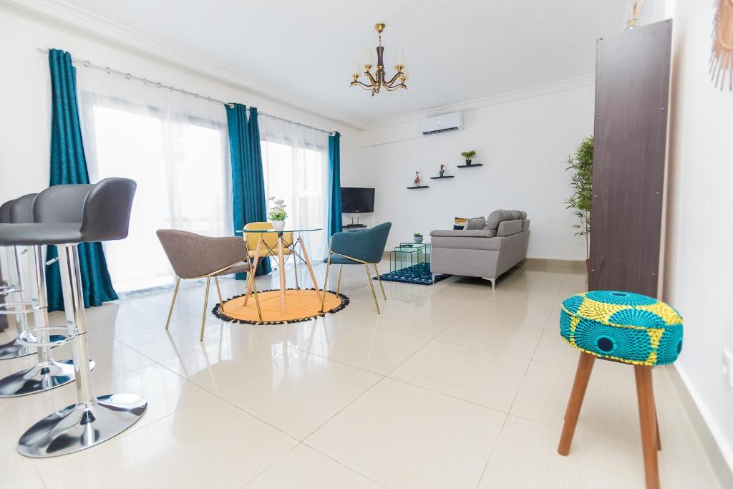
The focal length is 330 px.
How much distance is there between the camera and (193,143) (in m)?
4.20

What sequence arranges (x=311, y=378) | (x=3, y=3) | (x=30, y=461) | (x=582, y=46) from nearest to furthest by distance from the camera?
1. (x=30, y=461)
2. (x=311, y=378)
3. (x=3, y=3)
4. (x=582, y=46)

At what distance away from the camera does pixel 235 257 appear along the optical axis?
8.56 feet

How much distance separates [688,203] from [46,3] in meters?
4.91

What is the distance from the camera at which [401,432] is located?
136cm

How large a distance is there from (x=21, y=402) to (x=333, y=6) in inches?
140

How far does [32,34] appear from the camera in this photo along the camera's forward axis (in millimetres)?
2973

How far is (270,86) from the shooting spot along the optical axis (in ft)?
15.9

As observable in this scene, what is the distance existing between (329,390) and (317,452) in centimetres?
44

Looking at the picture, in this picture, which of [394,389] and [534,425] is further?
[394,389]

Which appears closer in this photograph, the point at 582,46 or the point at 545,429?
the point at 545,429

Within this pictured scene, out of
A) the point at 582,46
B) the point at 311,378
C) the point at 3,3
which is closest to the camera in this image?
the point at 311,378

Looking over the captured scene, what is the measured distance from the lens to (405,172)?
263 inches

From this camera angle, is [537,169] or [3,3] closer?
[3,3]

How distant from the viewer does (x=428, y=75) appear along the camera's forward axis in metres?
4.62

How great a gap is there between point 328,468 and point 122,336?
2.17 m

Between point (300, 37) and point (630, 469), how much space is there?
4178mm

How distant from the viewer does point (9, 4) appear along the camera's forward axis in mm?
2811

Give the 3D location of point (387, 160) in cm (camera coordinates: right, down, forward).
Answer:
(44, -176, 689)

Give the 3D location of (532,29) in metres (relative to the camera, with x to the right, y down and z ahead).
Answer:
(1.76, -2.28, 3.52)

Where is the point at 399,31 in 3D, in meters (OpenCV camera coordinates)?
(0.34, -2.24, 3.50)

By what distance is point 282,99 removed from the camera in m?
5.09

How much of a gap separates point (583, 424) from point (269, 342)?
1.86 metres
